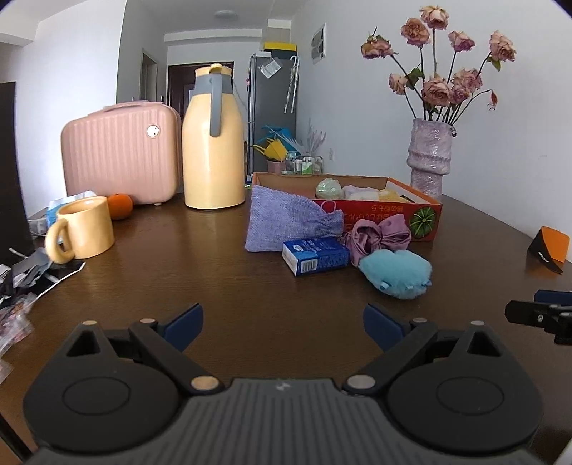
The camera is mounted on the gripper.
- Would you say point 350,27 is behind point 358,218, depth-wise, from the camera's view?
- yep
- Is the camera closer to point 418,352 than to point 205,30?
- yep
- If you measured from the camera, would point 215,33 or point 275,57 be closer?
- point 275,57
